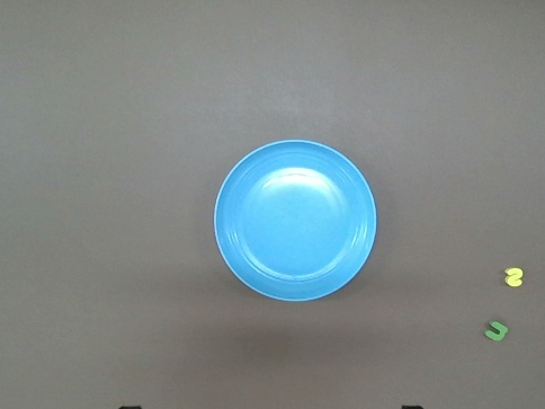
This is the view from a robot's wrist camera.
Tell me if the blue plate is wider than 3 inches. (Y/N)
Y
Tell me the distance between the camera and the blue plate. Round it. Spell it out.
Twenty-two inches
